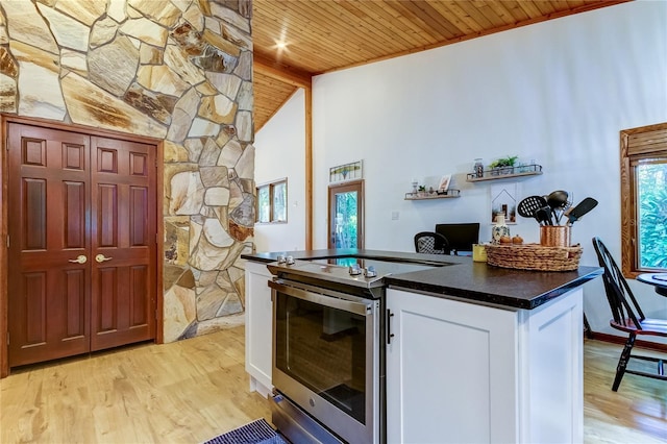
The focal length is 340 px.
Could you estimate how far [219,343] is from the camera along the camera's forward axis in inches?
131

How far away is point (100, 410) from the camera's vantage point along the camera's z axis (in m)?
2.11

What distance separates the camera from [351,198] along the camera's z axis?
5.96 meters

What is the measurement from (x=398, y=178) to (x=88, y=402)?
171 inches

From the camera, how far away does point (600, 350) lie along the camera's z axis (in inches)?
122

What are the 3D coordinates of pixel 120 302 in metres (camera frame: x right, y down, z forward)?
(-1.95, 0.74, 3.14)

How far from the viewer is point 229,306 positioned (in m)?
3.79

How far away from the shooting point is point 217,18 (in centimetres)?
378

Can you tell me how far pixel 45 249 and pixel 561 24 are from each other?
17.5ft

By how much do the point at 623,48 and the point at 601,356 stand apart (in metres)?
2.85

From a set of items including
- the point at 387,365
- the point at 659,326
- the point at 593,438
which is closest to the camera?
the point at 387,365

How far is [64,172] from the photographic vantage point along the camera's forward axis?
284 centimetres

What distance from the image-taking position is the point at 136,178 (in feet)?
10.6

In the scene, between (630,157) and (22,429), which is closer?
(22,429)

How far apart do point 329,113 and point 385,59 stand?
4.68 feet

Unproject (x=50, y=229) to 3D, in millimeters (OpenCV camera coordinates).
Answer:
(-2304, 64, 2797)

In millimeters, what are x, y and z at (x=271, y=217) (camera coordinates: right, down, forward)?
(-1466, -111, 8117)

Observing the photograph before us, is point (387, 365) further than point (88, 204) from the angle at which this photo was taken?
No

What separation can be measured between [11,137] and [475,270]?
3.39 meters

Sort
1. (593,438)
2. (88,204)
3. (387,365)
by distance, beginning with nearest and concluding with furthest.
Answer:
1. (387,365)
2. (593,438)
3. (88,204)

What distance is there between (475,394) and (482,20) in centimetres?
435

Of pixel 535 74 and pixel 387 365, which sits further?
pixel 535 74

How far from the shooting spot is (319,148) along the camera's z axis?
6.62 meters
